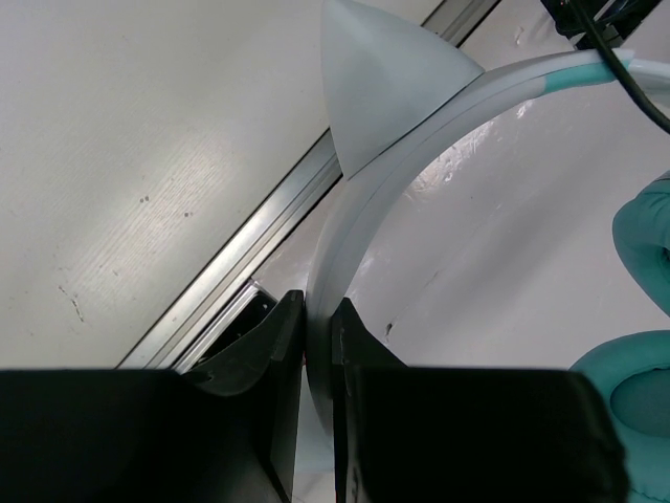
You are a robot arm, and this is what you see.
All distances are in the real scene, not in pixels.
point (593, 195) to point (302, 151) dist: 338 mm
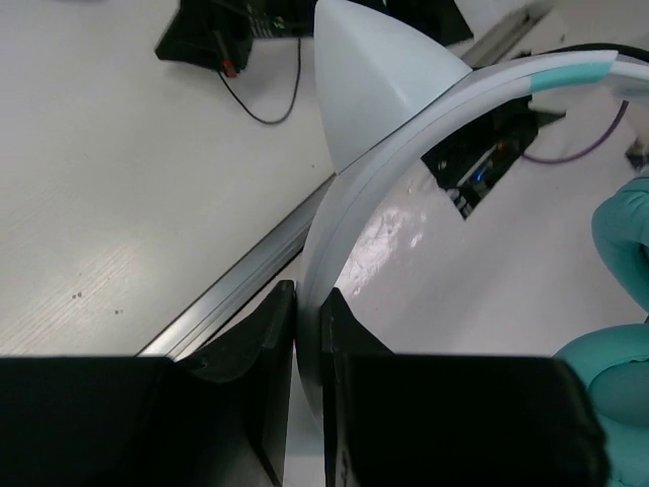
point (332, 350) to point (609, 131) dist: 808 mm
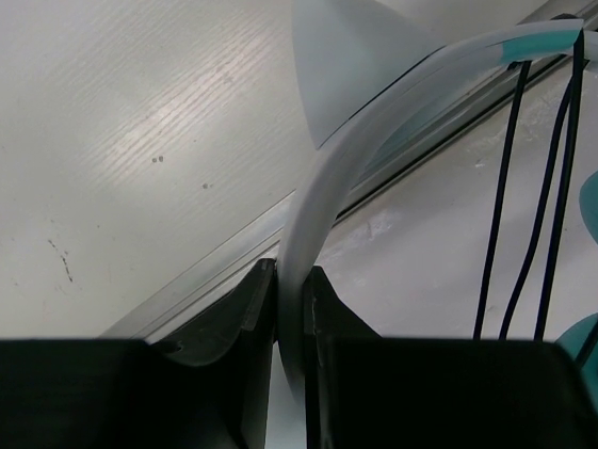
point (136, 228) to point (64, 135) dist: 87 mm
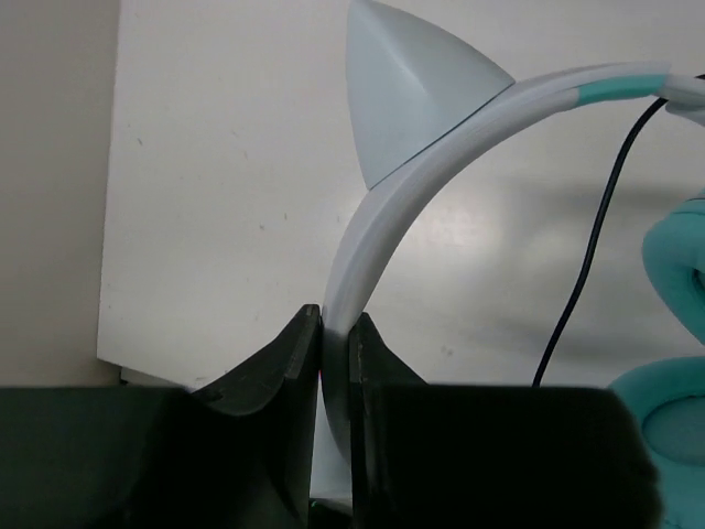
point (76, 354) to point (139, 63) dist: 320 mm
